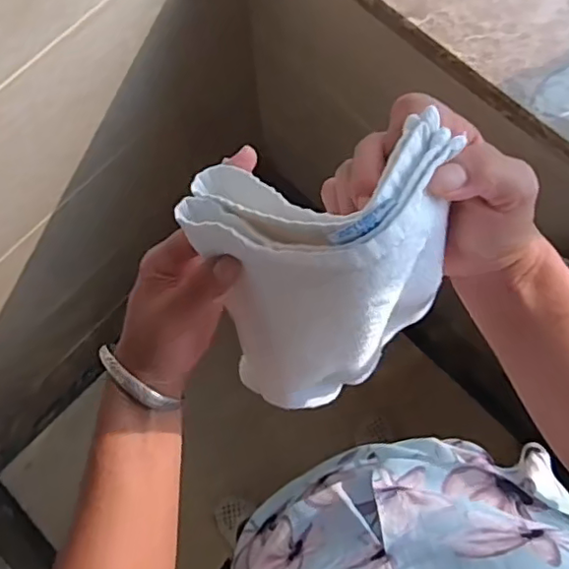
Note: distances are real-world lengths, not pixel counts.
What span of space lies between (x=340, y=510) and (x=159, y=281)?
191mm

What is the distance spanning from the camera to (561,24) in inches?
26.31

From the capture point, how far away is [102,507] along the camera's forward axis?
1.330 feet

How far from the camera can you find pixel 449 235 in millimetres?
324

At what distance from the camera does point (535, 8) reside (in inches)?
26.27

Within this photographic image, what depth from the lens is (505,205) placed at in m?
0.29

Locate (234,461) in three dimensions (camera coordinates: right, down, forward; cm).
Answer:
(-13.1, 44.3, 161.2)

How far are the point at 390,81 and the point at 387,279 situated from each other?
2.096 feet

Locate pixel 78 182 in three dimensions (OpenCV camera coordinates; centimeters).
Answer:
(-37.1, -19.1, 104.3)

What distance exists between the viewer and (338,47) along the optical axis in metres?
0.87

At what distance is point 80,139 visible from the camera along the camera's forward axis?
97.2 cm

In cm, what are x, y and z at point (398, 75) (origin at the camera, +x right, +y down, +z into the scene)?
(16.2, -30.5, 81.8)

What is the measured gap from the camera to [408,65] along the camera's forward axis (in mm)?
792

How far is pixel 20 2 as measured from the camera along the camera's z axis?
2.098ft
